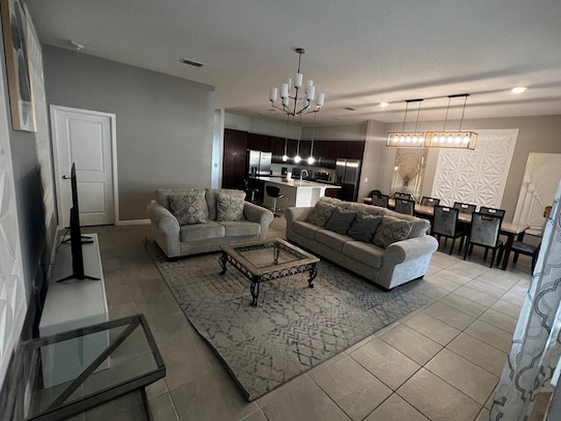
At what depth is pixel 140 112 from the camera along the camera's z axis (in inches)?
192

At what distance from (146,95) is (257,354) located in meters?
4.71

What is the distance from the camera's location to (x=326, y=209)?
4.36 meters

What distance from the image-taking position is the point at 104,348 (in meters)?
1.65

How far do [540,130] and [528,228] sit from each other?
1960 millimetres

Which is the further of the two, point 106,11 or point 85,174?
point 85,174

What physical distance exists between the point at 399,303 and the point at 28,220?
11.0ft

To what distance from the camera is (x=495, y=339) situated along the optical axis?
2433mm

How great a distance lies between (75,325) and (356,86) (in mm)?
4515

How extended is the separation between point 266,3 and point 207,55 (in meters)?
1.64

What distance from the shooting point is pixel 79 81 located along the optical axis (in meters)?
4.35

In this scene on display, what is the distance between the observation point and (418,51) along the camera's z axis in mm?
2826

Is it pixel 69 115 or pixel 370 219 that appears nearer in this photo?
pixel 370 219

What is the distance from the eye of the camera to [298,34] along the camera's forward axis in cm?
277

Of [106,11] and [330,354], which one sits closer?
[330,354]

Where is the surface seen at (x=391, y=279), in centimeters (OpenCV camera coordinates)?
(134, 82, 312)

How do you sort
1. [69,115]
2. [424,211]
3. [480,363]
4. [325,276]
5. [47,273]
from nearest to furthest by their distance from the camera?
[480,363] < [47,273] < [325,276] < [69,115] < [424,211]

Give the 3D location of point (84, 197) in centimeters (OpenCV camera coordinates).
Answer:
(-330, -23, 476)

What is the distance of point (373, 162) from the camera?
313 inches

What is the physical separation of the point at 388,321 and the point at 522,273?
3.19m

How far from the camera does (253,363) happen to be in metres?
1.99

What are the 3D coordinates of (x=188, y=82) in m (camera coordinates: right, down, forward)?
(-1.70, -2.42, 5.18)

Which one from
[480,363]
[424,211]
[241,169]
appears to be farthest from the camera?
[241,169]
